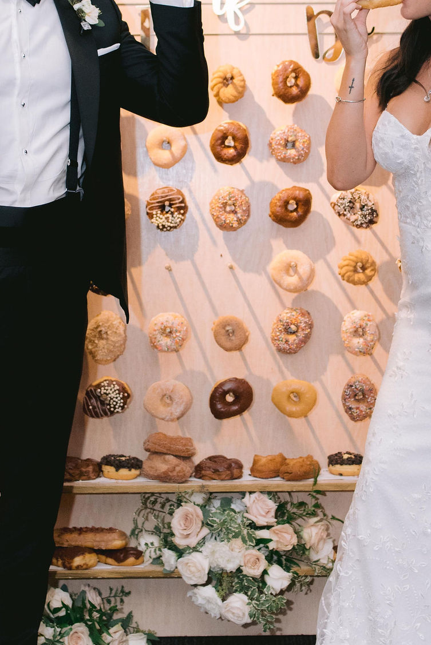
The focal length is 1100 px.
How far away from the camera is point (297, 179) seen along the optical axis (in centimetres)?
295

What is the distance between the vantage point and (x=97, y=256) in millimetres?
2475

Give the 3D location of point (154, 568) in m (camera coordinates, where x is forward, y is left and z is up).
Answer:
(3.01, 0.16, -0.64)

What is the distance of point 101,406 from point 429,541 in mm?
971

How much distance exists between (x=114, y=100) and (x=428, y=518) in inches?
45.2

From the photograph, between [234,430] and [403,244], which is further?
[234,430]

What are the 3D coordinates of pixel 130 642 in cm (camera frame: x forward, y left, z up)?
(299, 22, -83)

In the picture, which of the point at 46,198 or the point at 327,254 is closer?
the point at 46,198

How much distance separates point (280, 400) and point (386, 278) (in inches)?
17.1

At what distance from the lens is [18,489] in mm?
2504

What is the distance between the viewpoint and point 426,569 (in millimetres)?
2424

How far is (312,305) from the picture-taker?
2.99 m

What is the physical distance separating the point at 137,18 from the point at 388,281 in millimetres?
974

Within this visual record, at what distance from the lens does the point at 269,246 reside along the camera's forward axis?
297 centimetres

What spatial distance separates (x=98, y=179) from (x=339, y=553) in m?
0.99

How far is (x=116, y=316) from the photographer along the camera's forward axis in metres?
2.92

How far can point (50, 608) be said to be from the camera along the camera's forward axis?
9.67ft

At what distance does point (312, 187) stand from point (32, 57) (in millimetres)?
973

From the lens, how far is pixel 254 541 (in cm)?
295

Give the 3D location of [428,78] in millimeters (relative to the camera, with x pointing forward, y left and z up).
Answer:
(2429, -479, 547)

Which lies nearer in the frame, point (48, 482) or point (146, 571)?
point (48, 482)
